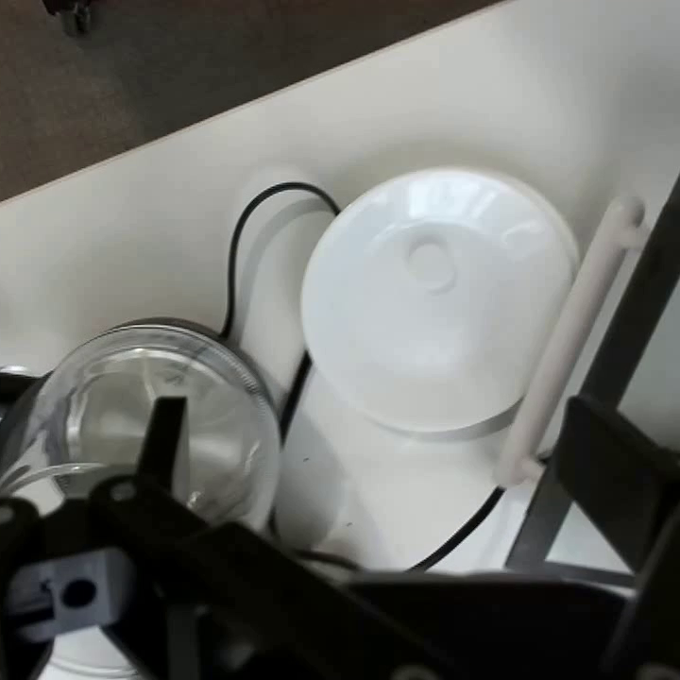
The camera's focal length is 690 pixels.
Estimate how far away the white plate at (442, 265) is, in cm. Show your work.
Physical span ≈ 17.3 cm
Edges: (375, 419), (484, 171)
Apparent span = √((484 − 375)² + (419 − 171)²) = 271 px
Depth = focal length × physical span / apparent span = 690 × 17.3 / 271 = 44.0 cm
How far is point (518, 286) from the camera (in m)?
0.441
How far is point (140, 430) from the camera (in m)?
0.419
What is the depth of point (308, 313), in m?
0.448
